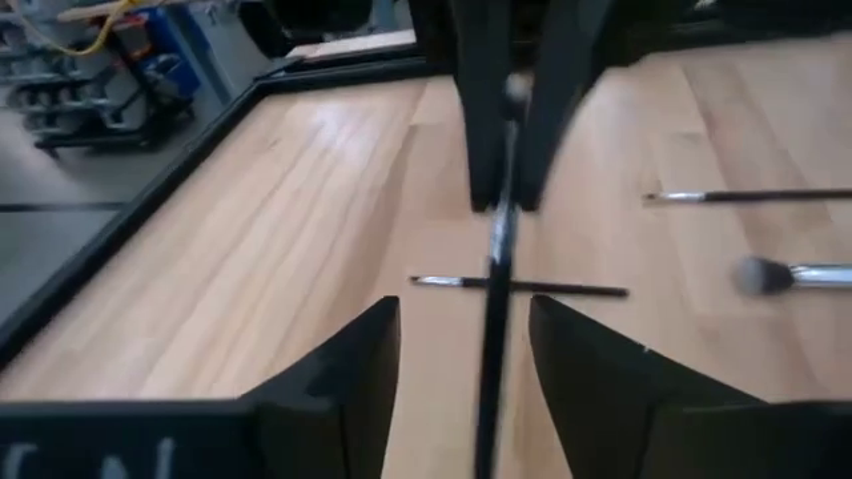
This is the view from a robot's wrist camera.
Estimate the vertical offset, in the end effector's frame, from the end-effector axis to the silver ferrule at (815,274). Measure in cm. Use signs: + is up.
-4.4

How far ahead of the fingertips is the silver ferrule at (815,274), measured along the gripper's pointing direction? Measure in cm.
12.6

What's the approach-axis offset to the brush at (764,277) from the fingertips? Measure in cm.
12.7

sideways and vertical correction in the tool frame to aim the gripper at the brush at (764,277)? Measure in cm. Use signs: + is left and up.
-18.1, -4.7

